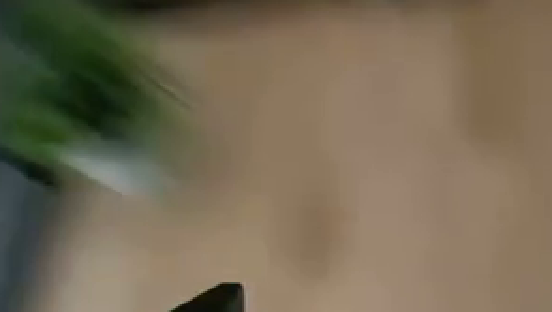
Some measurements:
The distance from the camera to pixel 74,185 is 54.1 cm.
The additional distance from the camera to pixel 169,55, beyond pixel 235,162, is 8.5 cm.
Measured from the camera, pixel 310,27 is 54.0 cm away.
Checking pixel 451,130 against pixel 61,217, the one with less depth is pixel 451,130.
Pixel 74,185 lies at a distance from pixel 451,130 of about 32.1 cm.
